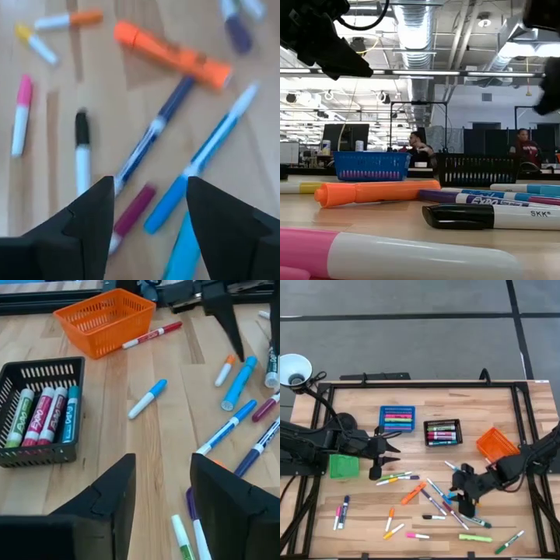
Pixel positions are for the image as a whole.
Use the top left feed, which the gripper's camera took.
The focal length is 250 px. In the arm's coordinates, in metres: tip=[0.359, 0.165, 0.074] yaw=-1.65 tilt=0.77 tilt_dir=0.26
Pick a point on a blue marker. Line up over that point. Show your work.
Blue marker: pixel (203, 162)
Where the gripper would land: (175, 203)
Error right in the picture ≈ 0.023 m
Error up in the picture ≈ 0.028 m
Picture right, in the arm's axes = (cos(yaw), sin(yaw)) = (cos(-1.65), sin(-1.65)) = (-0.079, -0.997)
Picture up, in the arm's axes = (-sin(yaw), cos(yaw)) = (0.997, -0.079)
Move = error right · picture right + error up · picture up = 0.023 · (-0.079, -0.997) + 0.028 · (0.997, -0.079) = (0.026, -0.025) m
New position = tip + move = (0.359, 0.165) + (0.026, -0.025) = (0.385, 0.140) m
Length of the move = √(0.026² + (-0.025)²) = 0.036 m
Lined up to begin with (within 0.02 m)? 0.036 ≥ 0.02, so no
